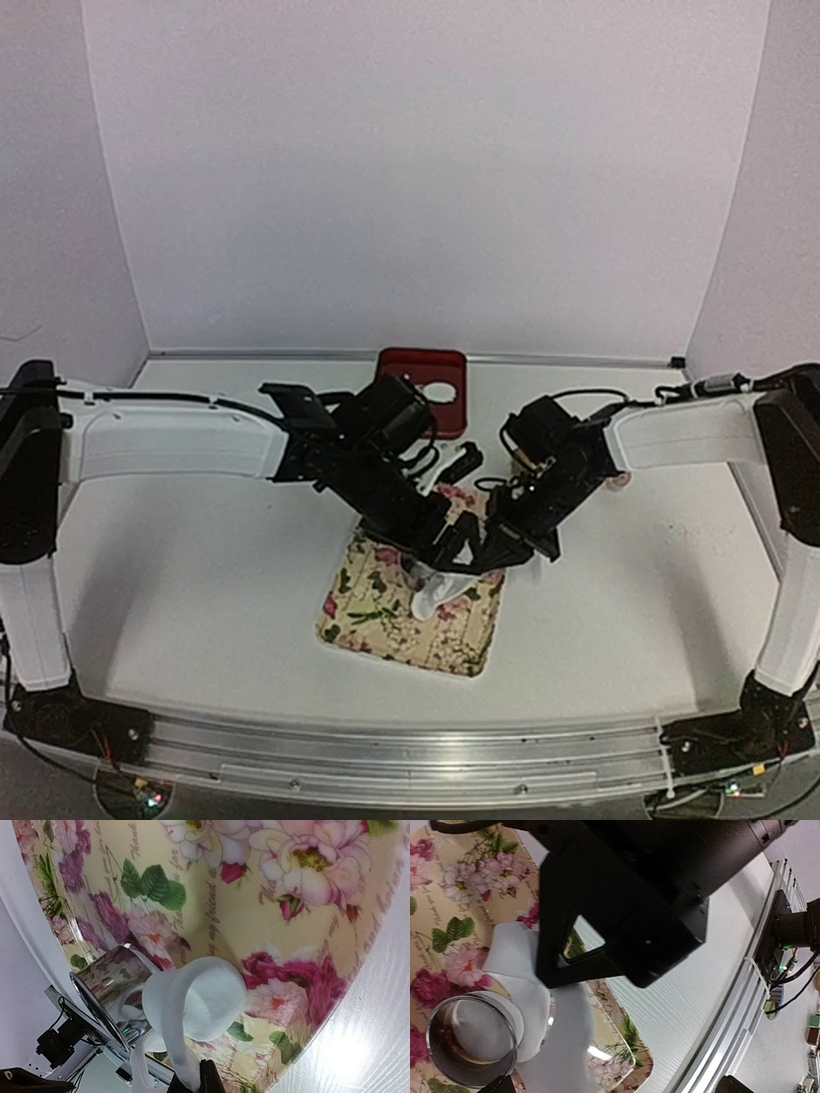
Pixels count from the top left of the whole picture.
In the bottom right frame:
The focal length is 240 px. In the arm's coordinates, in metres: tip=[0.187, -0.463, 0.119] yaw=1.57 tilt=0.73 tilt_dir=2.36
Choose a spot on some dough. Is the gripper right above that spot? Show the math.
Dough: pixel (562, 1047)
Going straight down, the gripper lands at: (550, 1040)
Gap right in the image: about 0.009 m
Gap up in the image: about -0.007 m
Image right, in the arm's axes = (cos(yaw), sin(yaw)) = (cos(1.57), sin(1.57)) = (0.001, 1.000)
Image up, in the arm's axes = (-sin(yaw), cos(yaw)) = (-1.000, 0.001)
Move = gap right * image right + gap up * image up = 0.009 * (0.001, 1.000) + (-0.007) * (-1.000, 0.001) = (0.007, 0.009) m
Target = tip + move = (0.187, -0.463) + (0.007, 0.009) = (0.194, -0.454) m
Distance to move = sqrt(0.007^2 + 0.009^2) = 0.011 m
Lined up (within 0.02 m)? 0.011 < 0.02, so yes
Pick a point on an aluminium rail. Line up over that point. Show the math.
Aluminium rail: pixel (730, 1036)
Going straight down, the gripper lands at: (550, 1040)
Gap right in the image: about 0.235 m
Gap up in the image: about -0.031 m
Image right, in the arm's axes = (cos(yaw), sin(yaw)) = (cos(1.57), sin(1.57)) = (0.001, 1.000)
Image up, in the arm's axes = (-sin(yaw), cos(yaw)) = (-1.000, 0.001)
Move = gap right * image right + gap up * image up = 0.235 * (0.001, 1.000) + (-0.031) * (-1.000, 0.001) = (0.031, 0.235) m
Target = tip + move = (0.187, -0.463) + (0.031, 0.235) = (0.218, -0.228) m
Distance to move = sqrt(0.031^2 + 0.235^2) = 0.237 m
Lined up already (within 0.02 m)? 0.237 >= 0.02, so no
